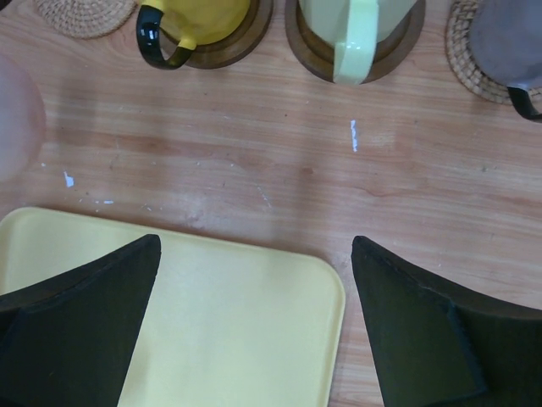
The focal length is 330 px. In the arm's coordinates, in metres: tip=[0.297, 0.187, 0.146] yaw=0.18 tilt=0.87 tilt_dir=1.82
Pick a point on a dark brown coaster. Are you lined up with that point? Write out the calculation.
Dark brown coaster: at (313, 52)
Where the gripper would land, going straight down: (273, 225)
Error right in the picture ≈ 0.033 m
Error up in the picture ≈ 0.138 m
Picture right, in the arm's axes = (cos(yaw), sin(yaw)) = (cos(0.18), sin(0.18)) = (0.984, 0.179)
Picture up, in the arm's axes = (-sin(yaw), cos(yaw)) = (-0.179, 0.984)
Move = error right × picture right + error up × picture up = 0.033 × (0.984, 0.179) + 0.138 × (-0.179, 0.984) = (0.008, 0.142) m
Goal = tip + move = (0.297, 0.187) + (0.008, 0.142) = (0.305, 0.329) m
Distance to move = √(0.008² + 0.142²) = 0.142 m
Lined up (within 0.02 m)? 0.142 ≥ 0.02, so no
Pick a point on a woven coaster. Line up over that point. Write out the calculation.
Woven coaster: at (80, 19)
Where the gripper would land, going straight down: (273, 225)
Error right in the picture ≈ -0.167 m
Error up in the picture ≈ 0.177 m
Picture right, in the arm's axes = (cos(yaw), sin(yaw)) = (cos(0.18), sin(0.18)) = (0.984, 0.179)
Picture up, in the arm's axes = (-sin(yaw), cos(yaw)) = (-0.179, 0.984)
Move = error right × picture right + error up × picture up = -0.167 × (0.984, 0.179) + 0.177 × (-0.179, 0.984) = (-0.196, 0.144) m
Goal = tip + move = (0.297, 0.187) + (-0.196, 0.144) = (0.101, 0.331) m
Distance to move = √((-0.196)² + 0.144²) = 0.243 m
Lined up to begin with (within 0.02 m)? 0.243 ≥ 0.02, so no
